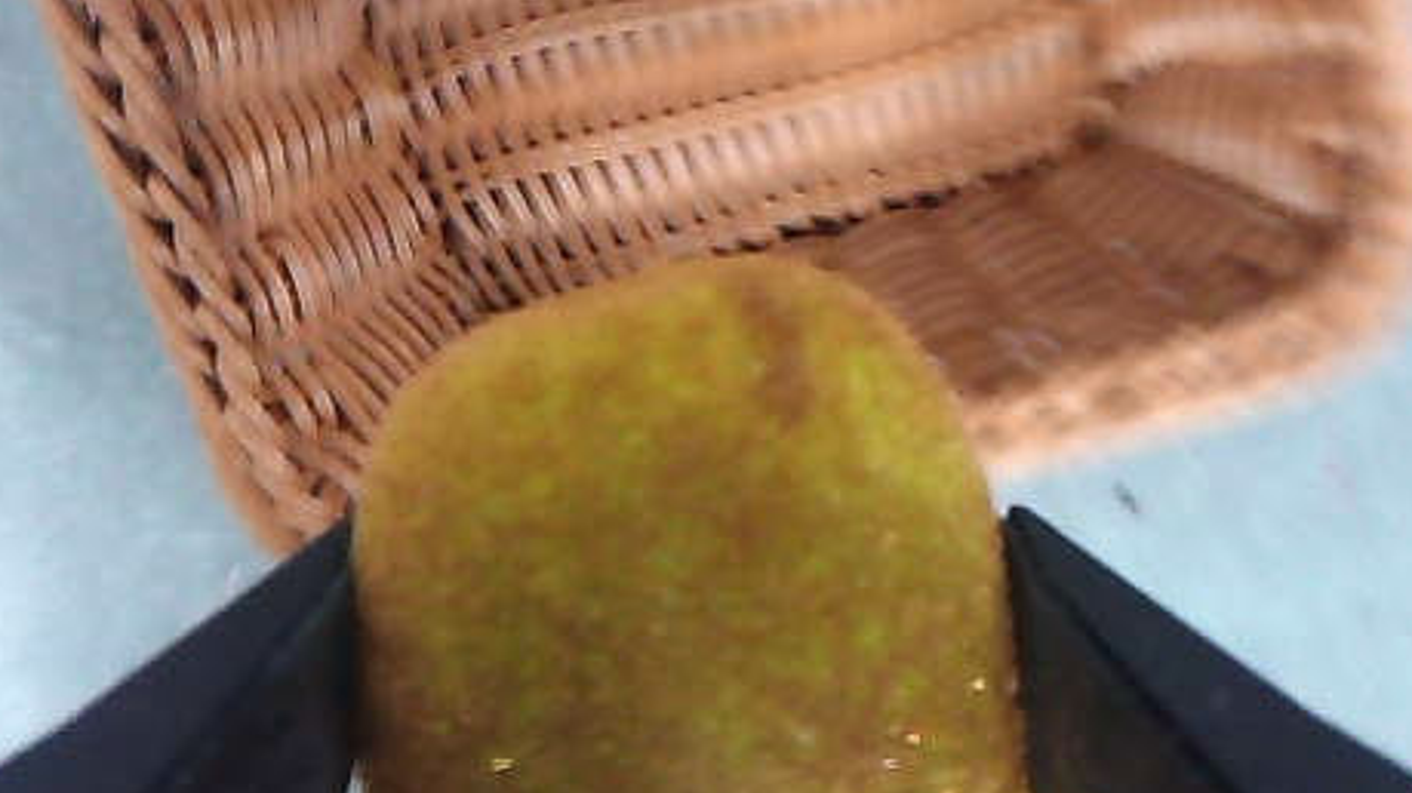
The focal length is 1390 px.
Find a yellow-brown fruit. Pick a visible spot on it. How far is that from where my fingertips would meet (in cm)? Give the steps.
Where the fingertips would meet: pixel (702, 554), depth ≈ 12.3 cm
Yellow-brown fruit: pixel (693, 616), depth ≈ 10.1 cm
Forward = object depth - fingertip depth = 10.1 - 12.3 = -2.2 cm
Right of the fingertips ≈ -0.1 cm
Down from the fingertips ≈ -0.1 cm
Distance = √(forward² + right² + down²) = √((-2.2)² + (-0.1)² + (-0.1)²) = 2.2 cm
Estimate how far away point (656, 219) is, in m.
0.26
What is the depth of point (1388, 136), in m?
0.21
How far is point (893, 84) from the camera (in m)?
0.26
